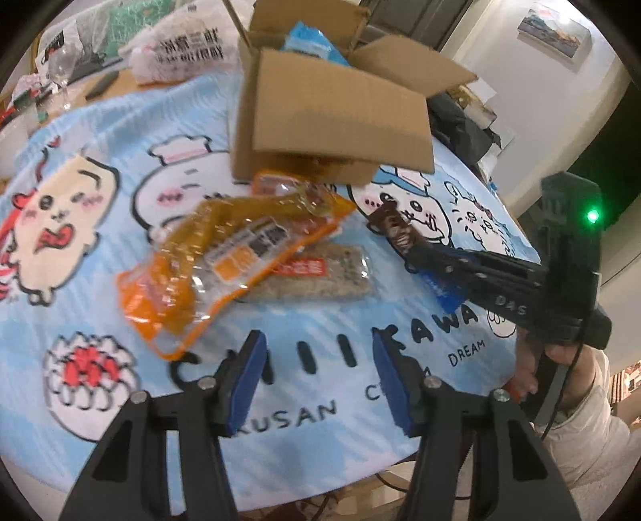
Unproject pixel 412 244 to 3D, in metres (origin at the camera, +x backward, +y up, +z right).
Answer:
(-0.189, 0.022, 0.075)

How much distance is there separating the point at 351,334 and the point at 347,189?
146mm

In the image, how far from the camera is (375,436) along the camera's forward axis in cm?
12.7

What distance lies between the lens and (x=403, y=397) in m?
0.076

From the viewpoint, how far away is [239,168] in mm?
183

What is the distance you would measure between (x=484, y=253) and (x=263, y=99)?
0.712 ft

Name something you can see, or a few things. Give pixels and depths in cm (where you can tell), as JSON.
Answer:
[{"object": "flatter grey-brown bar packet", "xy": [320, 277], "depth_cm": 16.2}, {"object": "brown-and-blue snack stick", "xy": [394, 226], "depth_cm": 19.9}, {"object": "blue packet", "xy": [316, 44]}, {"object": "orange snack packet", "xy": [224, 256], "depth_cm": 13.1}, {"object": "open cardboard box", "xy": [324, 120], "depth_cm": 12.2}, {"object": "cartoon tablecloth", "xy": [100, 281]}]

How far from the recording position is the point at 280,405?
122 mm

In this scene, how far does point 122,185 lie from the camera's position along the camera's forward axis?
152 millimetres

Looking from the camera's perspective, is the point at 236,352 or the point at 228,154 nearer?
the point at 236,352

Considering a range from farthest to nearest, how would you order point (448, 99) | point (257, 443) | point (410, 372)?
point (448, 99)
point (257, 443)
point (410, 372)

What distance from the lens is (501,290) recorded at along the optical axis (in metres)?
0.112

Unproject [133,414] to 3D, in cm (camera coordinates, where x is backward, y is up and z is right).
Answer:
(-5.2, -4.7, -6.1)

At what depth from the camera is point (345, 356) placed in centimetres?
15.0

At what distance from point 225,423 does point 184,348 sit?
5.5cm

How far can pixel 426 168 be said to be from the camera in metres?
0.159

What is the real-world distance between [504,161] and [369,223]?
5.883 ft

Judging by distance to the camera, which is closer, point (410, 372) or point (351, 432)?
point (410, 372)
